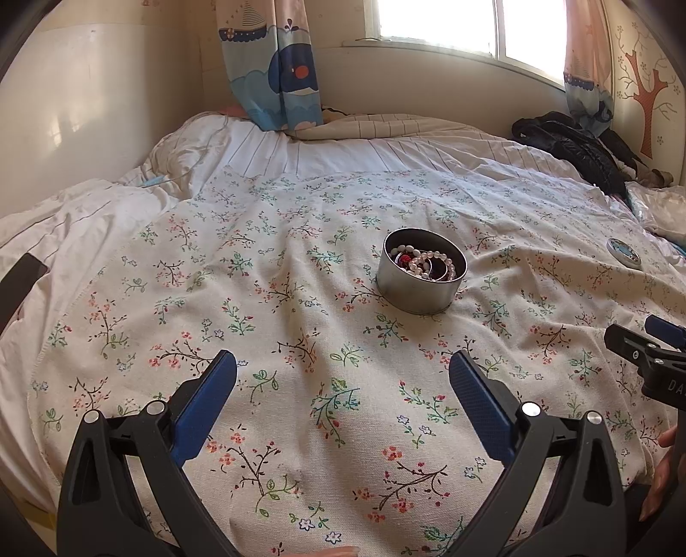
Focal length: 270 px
1. Ignore everything else; how wide is the silver tin located at <413, 294>?
A. 9cm
B. 14cm
A
2. What is the distance between the camera and the floral bedspread located at <341, 435>?
A. 15cm
B. 11cm
A
3. Distance of the silver tin located at <413, 294> from the lens?
A. 17cm
B. 11cm
C. 41cm
D. 26cm
D
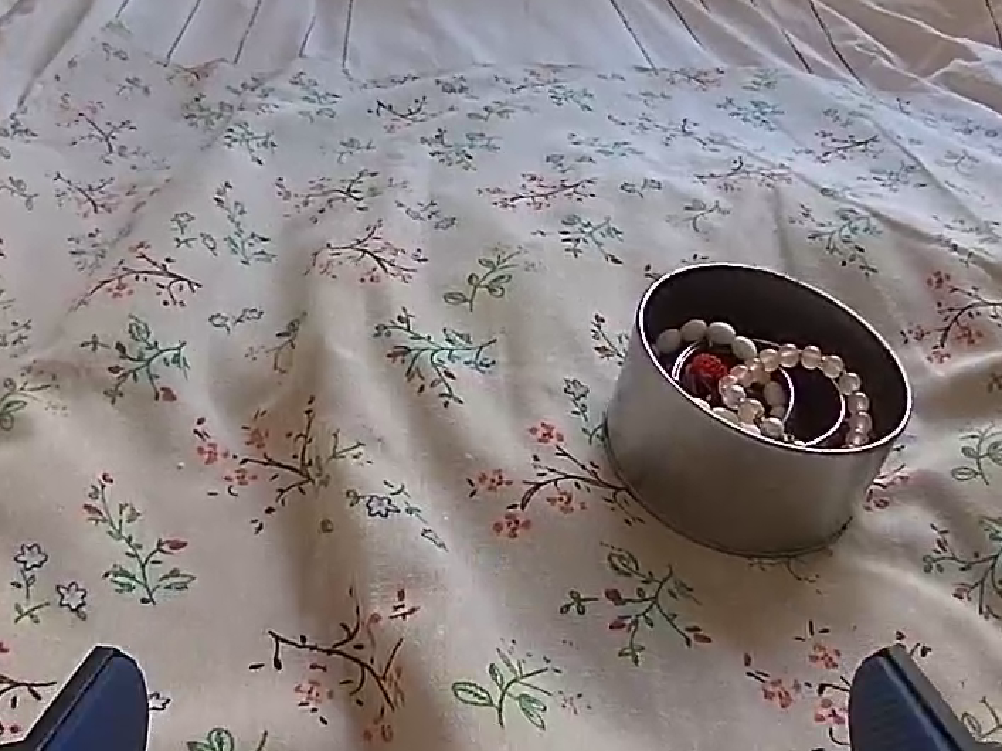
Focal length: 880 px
4. What is the distance between the camera and the silver tin located at <739, 490>?
A. 54cm
B. 37cm
C. 77cm
D. 26cm
D
